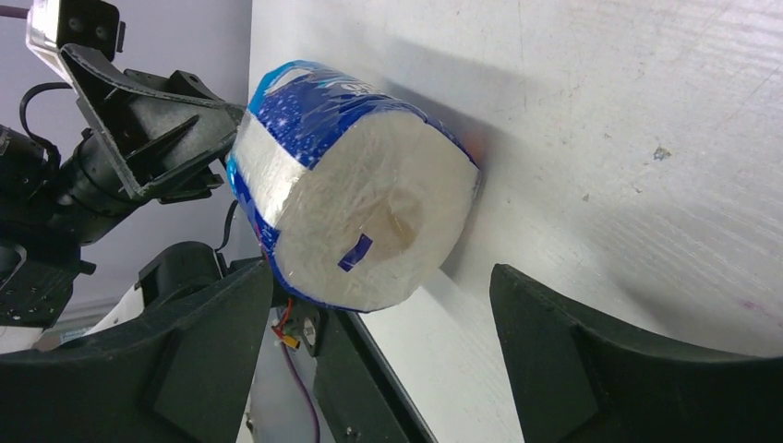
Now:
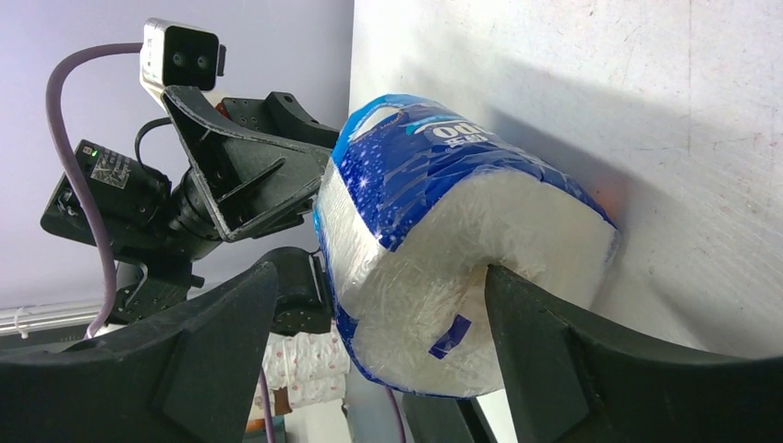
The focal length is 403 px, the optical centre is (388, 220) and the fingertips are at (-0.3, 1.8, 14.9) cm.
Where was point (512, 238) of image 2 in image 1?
[405, 165]
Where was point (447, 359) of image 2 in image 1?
[352, 272]
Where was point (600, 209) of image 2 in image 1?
[467, 152]
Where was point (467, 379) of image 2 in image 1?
[368, 293]
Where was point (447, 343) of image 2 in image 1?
[353, 258]
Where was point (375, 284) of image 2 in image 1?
[294, 199]
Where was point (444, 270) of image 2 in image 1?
[352, 190]
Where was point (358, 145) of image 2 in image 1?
[275, 96]
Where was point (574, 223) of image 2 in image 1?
[449, 160]
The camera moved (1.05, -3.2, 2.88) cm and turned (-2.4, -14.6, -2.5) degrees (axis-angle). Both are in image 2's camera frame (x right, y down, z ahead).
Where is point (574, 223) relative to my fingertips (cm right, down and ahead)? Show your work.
In image 1: (449, 160)
Lens distortion: small
Without the rotation = (449, 160) rotated by (2.4, 14.6, 2.5) degrees = (565, 143)
Parallax in y = 143 - 223 = -80 px
Pixels from centre = 143 - 220 = -77 px
Depth = (focal length × move down - pixels from centre × move ahead) / parallax = (403 × (-3.2) - (-77) × 2.88) / (-80) = (-1289.6 - (-221.76)) / (-80) = -1067.84 / (-80) = 13.3 cm
Right of the camera = (x - centre x) × depth / focal length = (574 - 388) × 13.3 / 403 = 6.1 cm
Down from the camera = (y - centre y) × depth / focal length = (223 - 220) × 13.3 / 403 = 0.1 cm
Offset = (right, down, depth) - fingertips = (6.1, 0.1, 13.3) - (-0.3, 1.8, 14.9) = (6.4, -1.7, -1.6) cm
Between the fingers? no
